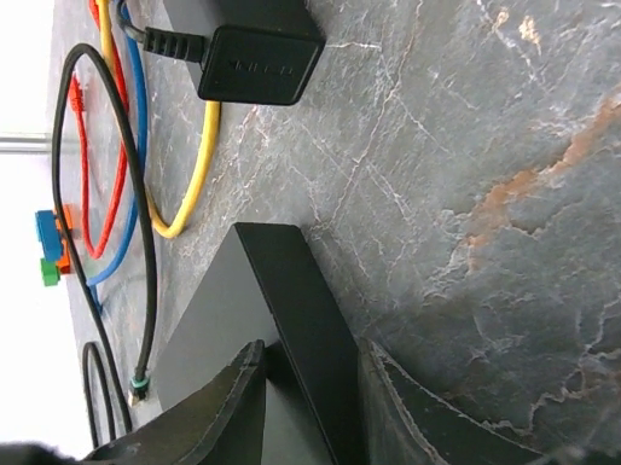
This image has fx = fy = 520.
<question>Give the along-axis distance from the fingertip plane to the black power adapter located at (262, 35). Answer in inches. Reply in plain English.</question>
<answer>The black power adapter located at (262, 35) lies ahead of the gripper tips, along the gripper axis, by 2.5 inches.</answer>
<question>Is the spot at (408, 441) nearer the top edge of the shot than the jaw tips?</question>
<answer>No.</answer>
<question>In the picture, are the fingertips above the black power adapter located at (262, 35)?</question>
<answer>No.</answer>
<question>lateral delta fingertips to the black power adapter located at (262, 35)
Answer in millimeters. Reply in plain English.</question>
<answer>Centering the tool tip on the black power adapter located at (262, 35) calls for a sideways translation of 14 millimeters left.</answer>
